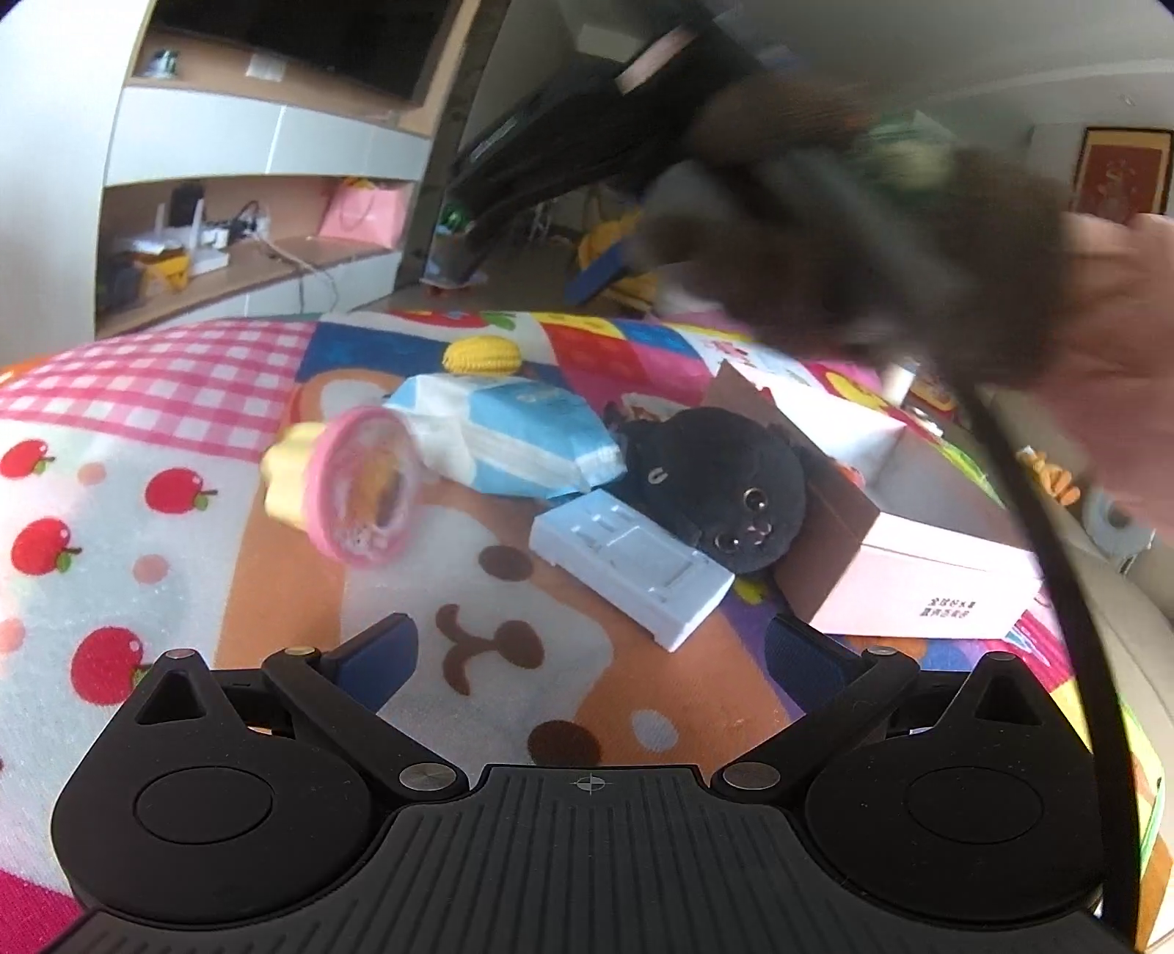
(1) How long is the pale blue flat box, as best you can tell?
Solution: 7.7 cm
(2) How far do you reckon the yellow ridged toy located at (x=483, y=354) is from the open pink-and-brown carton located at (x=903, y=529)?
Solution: 27.9 cm
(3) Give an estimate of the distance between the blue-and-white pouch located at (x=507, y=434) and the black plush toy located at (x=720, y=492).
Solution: 9.2 cm
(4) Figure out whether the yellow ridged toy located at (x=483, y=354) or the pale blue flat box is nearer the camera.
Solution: the pale blue flat box
